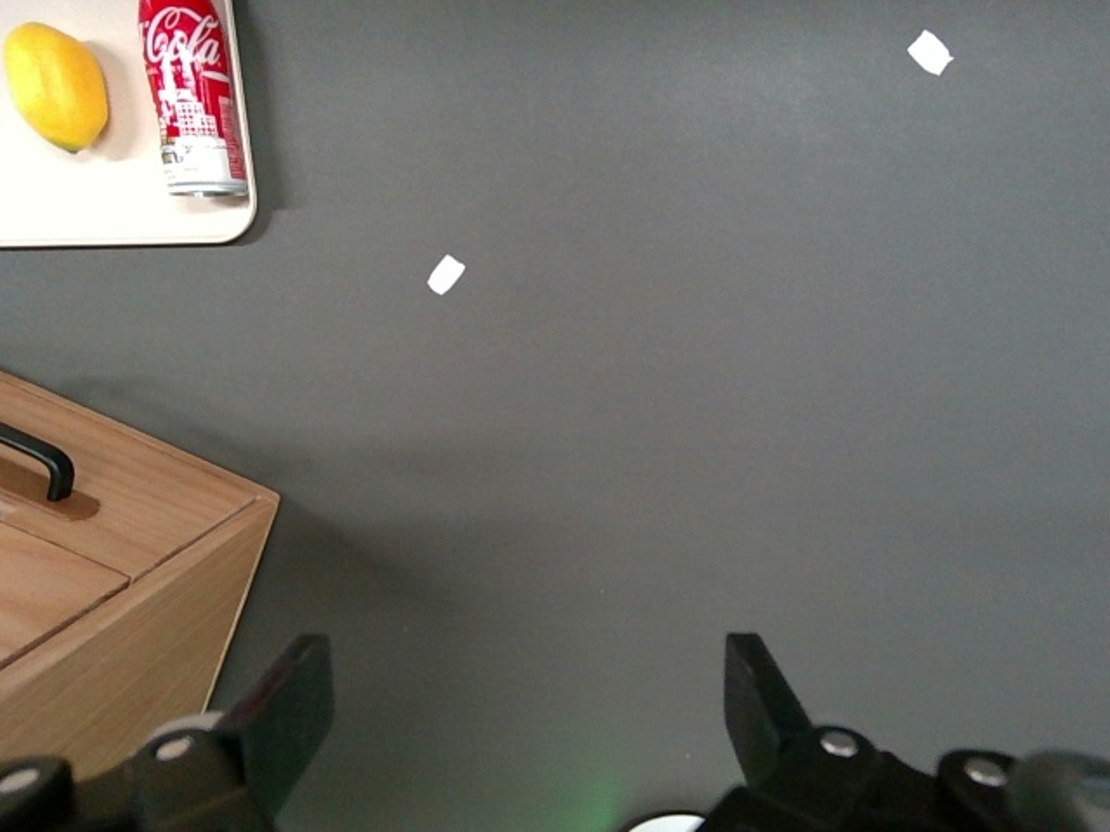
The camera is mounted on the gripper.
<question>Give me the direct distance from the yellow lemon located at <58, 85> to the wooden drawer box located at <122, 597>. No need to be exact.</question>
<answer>35 cm</answer>
